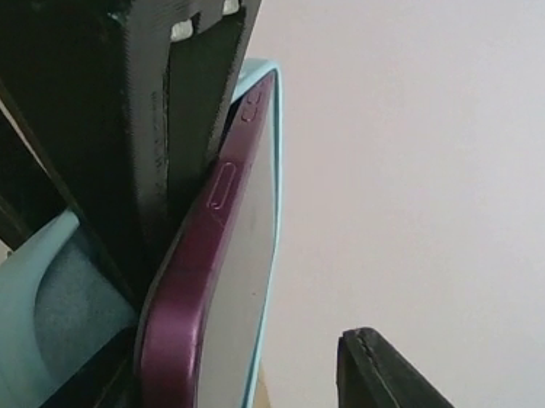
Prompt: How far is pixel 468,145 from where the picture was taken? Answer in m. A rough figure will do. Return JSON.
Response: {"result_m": 0.51}

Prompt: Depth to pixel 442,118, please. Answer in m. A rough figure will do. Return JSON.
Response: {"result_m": 0.52}

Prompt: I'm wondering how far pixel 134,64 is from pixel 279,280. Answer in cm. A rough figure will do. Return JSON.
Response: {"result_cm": 52}

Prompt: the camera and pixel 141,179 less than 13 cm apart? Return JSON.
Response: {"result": true}

